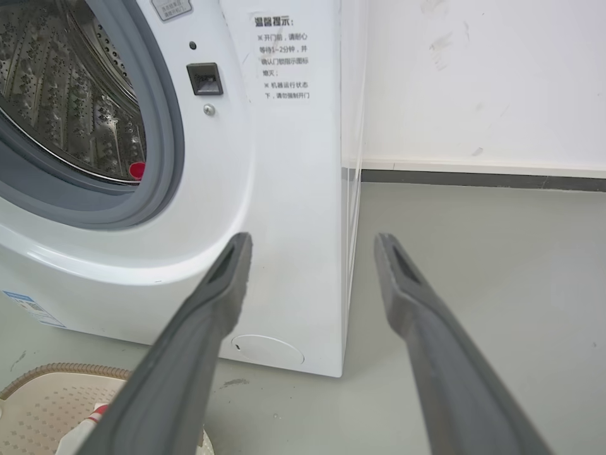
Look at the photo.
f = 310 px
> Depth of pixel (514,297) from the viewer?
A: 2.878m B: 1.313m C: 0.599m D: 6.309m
C
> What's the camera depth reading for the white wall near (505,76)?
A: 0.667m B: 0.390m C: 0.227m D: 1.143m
A
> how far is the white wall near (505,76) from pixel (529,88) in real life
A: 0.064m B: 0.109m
A
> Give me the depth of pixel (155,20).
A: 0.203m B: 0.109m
A
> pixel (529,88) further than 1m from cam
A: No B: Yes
A
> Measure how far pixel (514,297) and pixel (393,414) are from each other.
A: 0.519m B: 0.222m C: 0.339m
C
